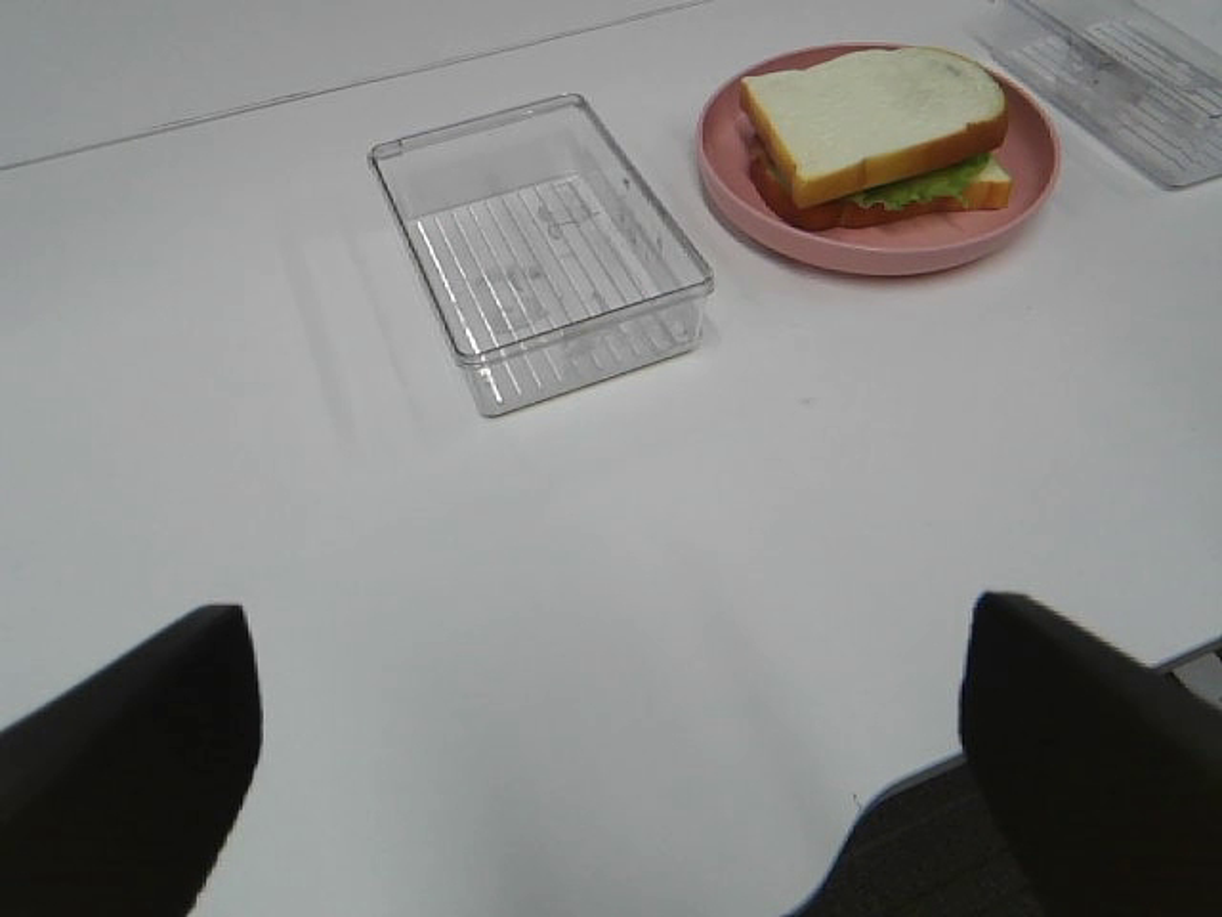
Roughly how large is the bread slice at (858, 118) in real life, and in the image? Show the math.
Actual size ≈ 13.9 cm
Opposite edges: (765, 145), (993, 80)
Size in the image = sqrt((993 - 765)^2 + (145 - 80)^2) = 237 px
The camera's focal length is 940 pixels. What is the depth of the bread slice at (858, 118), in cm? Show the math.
Distance = focal length * actual size / size in the image = 940 * 13.9 / 237 = 55.1 cm
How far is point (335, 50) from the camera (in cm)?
71.3
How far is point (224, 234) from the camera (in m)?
0.574
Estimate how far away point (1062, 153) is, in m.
0.593
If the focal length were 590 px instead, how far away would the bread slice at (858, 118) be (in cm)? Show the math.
Distance = focal length * actual size / size in the image = 590 * 13.9 / 237 = 34.6 cm
